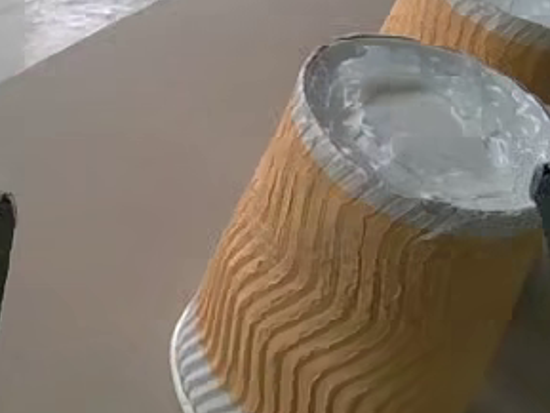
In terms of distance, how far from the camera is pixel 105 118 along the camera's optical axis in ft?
0.811

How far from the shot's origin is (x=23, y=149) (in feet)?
0.746

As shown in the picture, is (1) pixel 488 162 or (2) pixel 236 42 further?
(2) pixel 236 42

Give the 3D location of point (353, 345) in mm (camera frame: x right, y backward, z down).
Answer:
(14, -144, 26)

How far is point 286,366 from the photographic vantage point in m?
0.152

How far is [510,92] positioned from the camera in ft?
0.496

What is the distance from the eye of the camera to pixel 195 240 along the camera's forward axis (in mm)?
212

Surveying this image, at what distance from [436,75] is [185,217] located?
9.3 centimetres

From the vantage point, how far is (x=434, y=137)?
138mm

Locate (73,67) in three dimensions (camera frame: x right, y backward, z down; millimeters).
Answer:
(-74, -268, -51)

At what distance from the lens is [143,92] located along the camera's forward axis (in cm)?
26.4

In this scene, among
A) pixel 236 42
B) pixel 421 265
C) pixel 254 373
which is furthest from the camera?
pixel 236 42

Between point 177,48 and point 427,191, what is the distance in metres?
0.188

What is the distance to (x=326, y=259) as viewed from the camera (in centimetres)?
13.7

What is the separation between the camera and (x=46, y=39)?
27.9 cm

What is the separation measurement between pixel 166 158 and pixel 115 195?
0.082 ft

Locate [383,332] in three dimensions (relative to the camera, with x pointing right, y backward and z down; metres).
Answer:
(0.020, -0.140, 0.023)

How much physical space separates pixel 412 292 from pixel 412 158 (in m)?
0.023

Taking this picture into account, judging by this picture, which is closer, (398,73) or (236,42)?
(398,73)

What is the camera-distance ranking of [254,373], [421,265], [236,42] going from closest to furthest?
[421,265]
[254,373]
[236,42]

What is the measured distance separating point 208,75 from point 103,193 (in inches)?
3.25
